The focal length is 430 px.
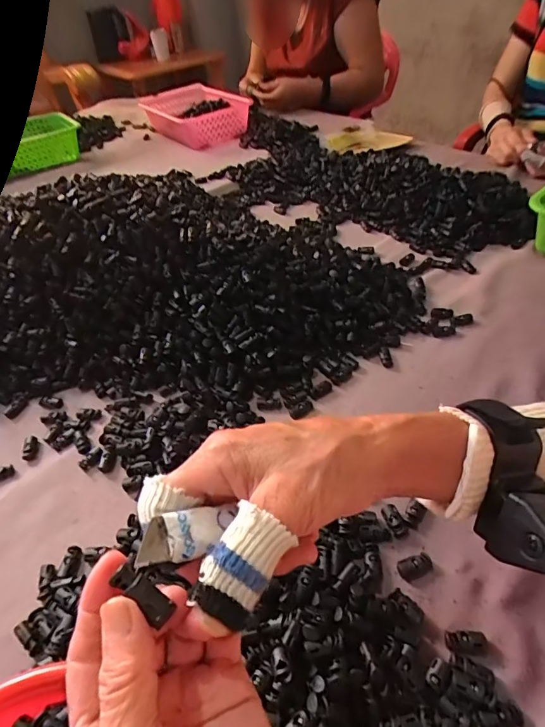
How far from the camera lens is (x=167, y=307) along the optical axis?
0.55m

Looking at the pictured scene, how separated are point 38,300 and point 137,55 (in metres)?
2.43

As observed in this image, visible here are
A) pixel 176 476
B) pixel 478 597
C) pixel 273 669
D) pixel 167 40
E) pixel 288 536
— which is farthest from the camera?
pixel 167 40

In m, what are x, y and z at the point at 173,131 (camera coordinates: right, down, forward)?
(-0.249, -0.582, 1.079)

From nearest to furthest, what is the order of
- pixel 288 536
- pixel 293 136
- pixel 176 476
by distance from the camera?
pixel 288 536, pixel 176 476, pixel 293 136

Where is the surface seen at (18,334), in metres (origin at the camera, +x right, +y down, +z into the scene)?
(-0.314, -0.036, 0.530)

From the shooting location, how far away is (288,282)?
0.56 metres

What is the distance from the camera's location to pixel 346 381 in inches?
20.07

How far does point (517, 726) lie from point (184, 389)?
1.332 ft

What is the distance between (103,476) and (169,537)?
11.93 inches

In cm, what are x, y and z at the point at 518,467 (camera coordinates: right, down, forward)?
(13.7, 5.8, 23.9)

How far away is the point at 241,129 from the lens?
3.612 ft

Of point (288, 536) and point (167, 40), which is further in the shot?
point (167, 40)

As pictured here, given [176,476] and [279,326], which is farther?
[279,326]

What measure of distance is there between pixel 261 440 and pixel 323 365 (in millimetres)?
337

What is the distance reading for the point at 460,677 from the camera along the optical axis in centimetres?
29.4

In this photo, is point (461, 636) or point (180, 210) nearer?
point (461, 636)

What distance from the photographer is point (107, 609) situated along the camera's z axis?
0.16 m

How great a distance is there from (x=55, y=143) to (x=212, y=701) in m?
1.22

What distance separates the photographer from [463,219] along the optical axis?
0.71 m

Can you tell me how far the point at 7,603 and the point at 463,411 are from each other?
0.40 metres

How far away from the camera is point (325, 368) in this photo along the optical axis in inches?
20.51

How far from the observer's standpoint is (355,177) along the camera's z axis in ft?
2.71
